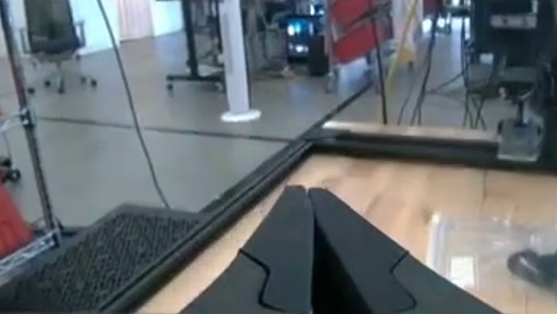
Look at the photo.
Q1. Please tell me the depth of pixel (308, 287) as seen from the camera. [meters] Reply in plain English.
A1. The camera sees pixel (308, 287) at a depth of 0.07 m.

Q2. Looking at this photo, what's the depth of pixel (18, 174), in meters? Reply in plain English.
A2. From the lens, pixel (18, 174) is about 3.00 m away.

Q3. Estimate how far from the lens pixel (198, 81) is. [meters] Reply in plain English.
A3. The distance from the camera to pixel (198, 81) is 4.62 m.

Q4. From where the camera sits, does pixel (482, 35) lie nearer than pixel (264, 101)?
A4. Yes

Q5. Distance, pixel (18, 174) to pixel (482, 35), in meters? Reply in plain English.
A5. Going straight from pixel (18, 174) to pixel (482, 35) covers 3.02 m.

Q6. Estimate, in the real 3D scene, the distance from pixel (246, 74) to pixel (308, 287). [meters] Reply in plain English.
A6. Taking depth into account, pixel (246, 74) and pixel (308, 287) are 3.55 m apart.

